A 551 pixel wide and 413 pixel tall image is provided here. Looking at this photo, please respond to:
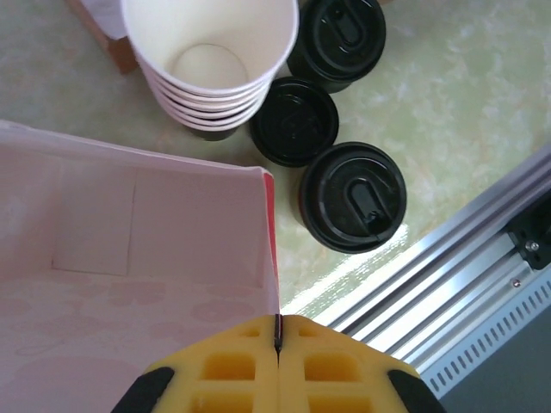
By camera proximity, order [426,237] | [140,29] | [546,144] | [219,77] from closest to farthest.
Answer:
[140,29] → [219,77] → [426,237] → [546,144]

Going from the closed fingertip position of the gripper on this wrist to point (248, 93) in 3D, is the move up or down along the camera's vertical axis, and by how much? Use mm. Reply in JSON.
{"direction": "up", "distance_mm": 93}

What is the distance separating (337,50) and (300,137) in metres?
0.090

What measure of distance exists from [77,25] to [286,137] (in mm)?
238

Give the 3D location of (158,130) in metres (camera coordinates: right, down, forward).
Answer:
(-0.121, -0.079, 0.349)

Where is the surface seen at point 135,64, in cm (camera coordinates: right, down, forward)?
(-14.1, -14.2, 33.8)

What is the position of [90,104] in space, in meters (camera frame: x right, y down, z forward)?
(-0.186, -0.103, 0.338)

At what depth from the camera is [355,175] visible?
256 mm

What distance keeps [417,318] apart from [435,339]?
0.034 meters

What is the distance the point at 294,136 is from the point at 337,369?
302mm

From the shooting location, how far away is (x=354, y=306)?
38.5 cm

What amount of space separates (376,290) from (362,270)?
0.029 meters

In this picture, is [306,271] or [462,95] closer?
[306,271]

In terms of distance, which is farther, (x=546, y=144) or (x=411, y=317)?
(x=546, y=144)

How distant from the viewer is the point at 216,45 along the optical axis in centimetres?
26.7

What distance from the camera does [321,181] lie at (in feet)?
0.829

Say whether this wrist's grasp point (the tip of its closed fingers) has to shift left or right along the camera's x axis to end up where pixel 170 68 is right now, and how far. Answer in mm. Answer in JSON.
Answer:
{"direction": "left", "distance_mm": 82}

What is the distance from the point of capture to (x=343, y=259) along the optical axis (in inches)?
15.04

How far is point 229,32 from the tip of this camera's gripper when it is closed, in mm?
220

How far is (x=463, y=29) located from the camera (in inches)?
16.21

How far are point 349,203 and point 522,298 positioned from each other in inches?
12.93

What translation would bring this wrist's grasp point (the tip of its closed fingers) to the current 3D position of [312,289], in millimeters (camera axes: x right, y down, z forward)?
(39, 63, 280)

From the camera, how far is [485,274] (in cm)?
41.5

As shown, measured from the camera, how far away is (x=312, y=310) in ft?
1.232

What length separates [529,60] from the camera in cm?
42.8

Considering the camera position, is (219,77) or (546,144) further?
(546,144)

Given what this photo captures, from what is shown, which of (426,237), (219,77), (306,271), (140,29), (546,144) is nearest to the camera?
(140,29)
